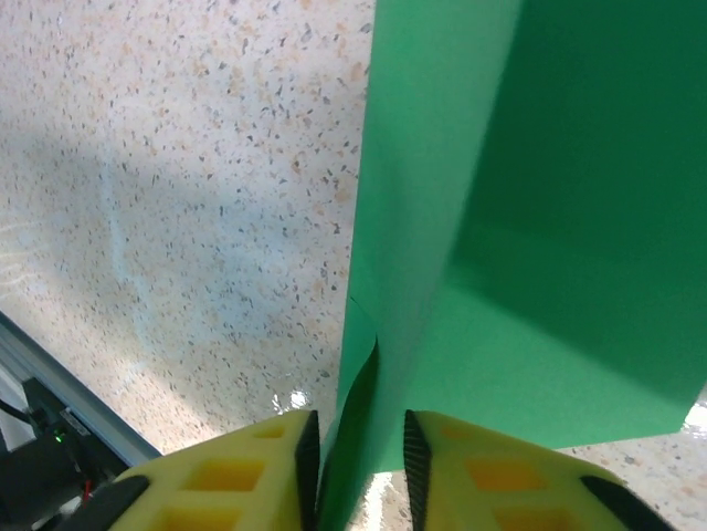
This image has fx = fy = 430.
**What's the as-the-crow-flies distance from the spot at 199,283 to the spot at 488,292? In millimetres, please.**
~141 mm.

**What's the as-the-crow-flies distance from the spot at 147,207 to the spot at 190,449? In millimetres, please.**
~167 mm.

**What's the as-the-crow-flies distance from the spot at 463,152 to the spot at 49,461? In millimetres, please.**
~414 mm.

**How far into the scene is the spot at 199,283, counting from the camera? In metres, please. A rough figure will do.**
~0.20 m.

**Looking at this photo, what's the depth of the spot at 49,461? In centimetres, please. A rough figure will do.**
~35 cm.

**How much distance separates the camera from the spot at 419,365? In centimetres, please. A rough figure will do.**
~12 cm.

